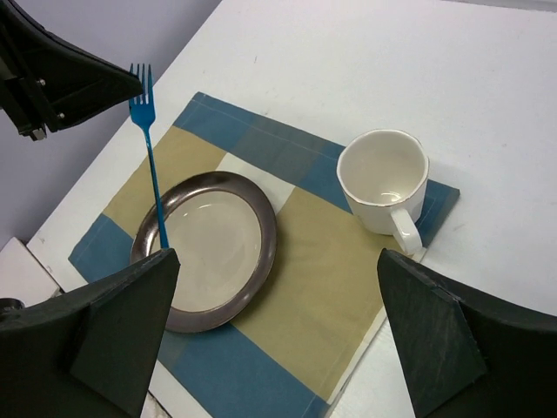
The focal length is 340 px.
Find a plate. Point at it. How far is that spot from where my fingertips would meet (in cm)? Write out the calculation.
Where the fingertips would meet: pixel (275, 255), depth: about 14.9 cm
Plate: pixel (219, 217), depth: about 48.2 cm
Forward = object depth - fingertip depth = 48.2 - 14.9 = 33.3 cm
Right of the fingertips: about -7.8 cm
Down from the fingertips: about -0.7 cm
Total distance = sqrt(forward^2 + right^2 + down^2) = sqrt(33.3^2 + (-7.8)^2 + (-0.7)^2) = 34.2 cm
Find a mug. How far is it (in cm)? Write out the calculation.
Pixel: (384, 165)
Edges: (376, 233), (386, 130)
Size in pixels = sqrt((386 - 376)^2 + (233 - 130)^2) = 103 px
True size: about 10.8 cm
Distance from the camera = focal length * true size / size in pixels = 340 * 10.8 / 103 = 35.7 cm
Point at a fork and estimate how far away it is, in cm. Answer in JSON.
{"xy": [142, 104], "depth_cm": 31.6}
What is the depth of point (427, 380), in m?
0.098
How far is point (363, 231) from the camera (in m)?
0.412
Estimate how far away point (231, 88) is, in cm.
60.2
